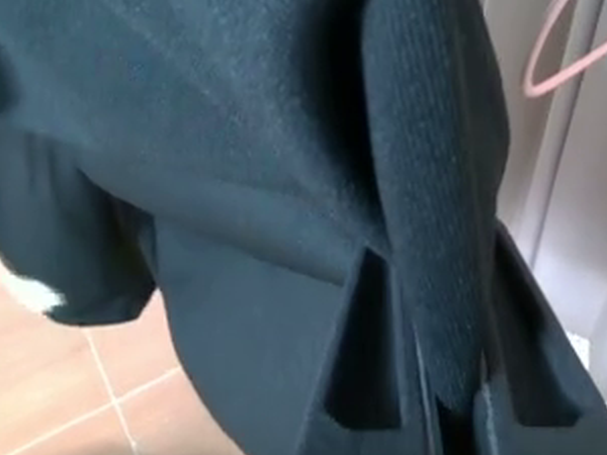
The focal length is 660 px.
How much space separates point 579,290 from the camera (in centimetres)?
118.3

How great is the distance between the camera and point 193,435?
4.067 feet

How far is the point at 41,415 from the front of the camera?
1250 millimetres

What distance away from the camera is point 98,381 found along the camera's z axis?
1299mm

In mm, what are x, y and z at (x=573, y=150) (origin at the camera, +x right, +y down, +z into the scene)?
(433, -124, 1004)

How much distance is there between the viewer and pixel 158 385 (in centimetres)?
130.6

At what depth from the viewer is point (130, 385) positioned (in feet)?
4.26

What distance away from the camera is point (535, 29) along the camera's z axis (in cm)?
97.0

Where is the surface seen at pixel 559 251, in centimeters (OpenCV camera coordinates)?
(47.5, 4.5, 115.9)

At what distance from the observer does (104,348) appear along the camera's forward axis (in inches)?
53.34

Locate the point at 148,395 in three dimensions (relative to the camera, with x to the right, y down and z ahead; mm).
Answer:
(-294, 326, 1289)

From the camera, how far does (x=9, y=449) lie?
1.21m
